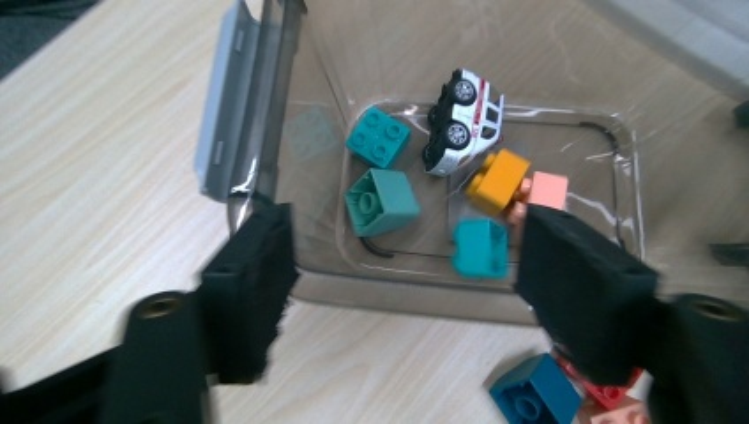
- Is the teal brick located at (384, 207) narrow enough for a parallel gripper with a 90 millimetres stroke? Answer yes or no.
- Yes.
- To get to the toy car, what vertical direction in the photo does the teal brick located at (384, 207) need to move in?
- Up.
